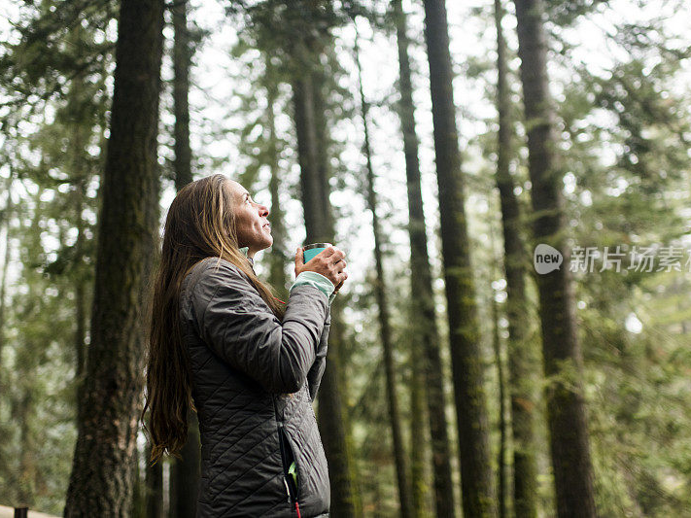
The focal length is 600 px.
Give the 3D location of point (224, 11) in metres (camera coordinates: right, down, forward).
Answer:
(-1.38, -2.85, 6.94)

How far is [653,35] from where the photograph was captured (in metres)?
7.53

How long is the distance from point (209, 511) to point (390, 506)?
55.6ft

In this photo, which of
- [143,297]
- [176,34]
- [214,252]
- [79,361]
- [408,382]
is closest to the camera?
[214,252]

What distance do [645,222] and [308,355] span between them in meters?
7.25

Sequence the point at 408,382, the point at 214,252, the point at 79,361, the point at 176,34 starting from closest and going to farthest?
the point at 214,252, the point at 176,34, the point at 79,361, the point at 408,382

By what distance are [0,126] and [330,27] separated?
3973 millimetres

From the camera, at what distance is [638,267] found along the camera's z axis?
7900 mm

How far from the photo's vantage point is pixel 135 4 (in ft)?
18.9

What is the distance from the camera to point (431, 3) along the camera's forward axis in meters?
7.65

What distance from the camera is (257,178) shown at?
44.9ft

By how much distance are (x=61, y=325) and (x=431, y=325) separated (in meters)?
7.41

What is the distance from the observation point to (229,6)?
6887 millimetres

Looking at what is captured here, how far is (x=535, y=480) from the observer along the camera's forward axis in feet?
30.9

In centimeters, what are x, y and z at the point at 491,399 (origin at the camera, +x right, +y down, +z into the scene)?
(367, 355, 1503)

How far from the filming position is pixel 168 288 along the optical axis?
2.32 meters

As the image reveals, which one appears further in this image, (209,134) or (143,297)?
(209,134)

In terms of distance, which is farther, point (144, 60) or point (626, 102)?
point (626, 102)

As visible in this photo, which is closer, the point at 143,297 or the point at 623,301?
the point at 143,297

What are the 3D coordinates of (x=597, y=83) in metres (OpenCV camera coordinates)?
(3.33, -2.33, 7.86)

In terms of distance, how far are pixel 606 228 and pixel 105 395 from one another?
6587 millimetres

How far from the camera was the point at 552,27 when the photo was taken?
8545mm

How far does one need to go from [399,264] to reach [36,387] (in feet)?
31.1
